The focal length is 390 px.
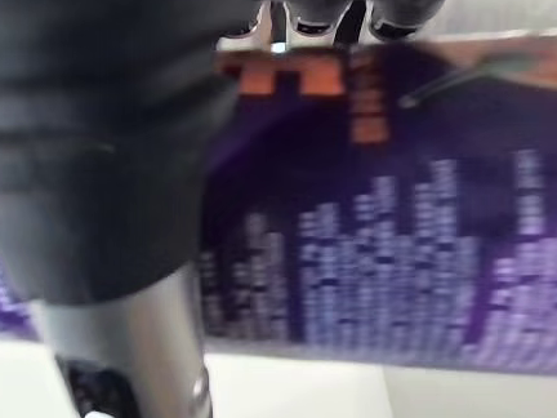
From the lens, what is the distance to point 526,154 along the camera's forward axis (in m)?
0.074

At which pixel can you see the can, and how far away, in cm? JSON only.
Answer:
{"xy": [432, 253], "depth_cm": 7.6}

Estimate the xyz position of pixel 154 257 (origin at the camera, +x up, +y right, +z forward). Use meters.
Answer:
(-0.008, -0.020, 0.061)

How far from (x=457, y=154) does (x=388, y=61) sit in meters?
0.024

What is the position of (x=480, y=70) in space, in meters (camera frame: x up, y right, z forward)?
(0.027, 0.039, 0.079)

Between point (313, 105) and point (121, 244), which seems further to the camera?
point (313, 105)

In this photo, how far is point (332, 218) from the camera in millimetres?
75

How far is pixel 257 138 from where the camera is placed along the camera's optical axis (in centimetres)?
7.6

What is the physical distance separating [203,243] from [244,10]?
44 mm

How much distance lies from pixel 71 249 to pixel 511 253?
2.94 inches

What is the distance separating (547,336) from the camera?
0.265 ft

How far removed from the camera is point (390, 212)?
75mm

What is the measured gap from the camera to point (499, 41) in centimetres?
8.3

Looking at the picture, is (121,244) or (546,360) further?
(546,360)

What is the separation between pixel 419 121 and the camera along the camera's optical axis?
2.99 inches

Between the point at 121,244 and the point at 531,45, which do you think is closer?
the point at 121,244

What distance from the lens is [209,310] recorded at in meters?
0.084
